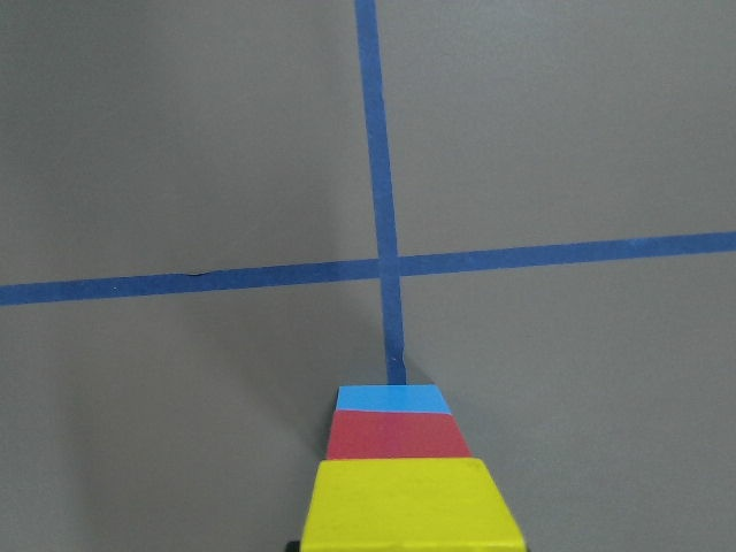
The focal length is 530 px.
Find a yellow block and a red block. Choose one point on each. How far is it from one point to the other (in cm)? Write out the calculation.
Yellow block: at (415, 505), depth ≈ 14.5 cm
Red block: at (361, 434), depth ≈ 20.3 cm
Gap across the image ≈ 1.6 cm
Depth gap = 20.3 - 14.5 = 5.8 cm
Distance = √(gap across the image² + depth gap²) = √(1.6² + 5.8²) = 6.0 cm
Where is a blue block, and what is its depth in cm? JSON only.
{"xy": [349, 401], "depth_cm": 24.7}
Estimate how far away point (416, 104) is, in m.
0.264
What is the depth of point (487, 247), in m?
0.270
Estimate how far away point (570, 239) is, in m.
0.270
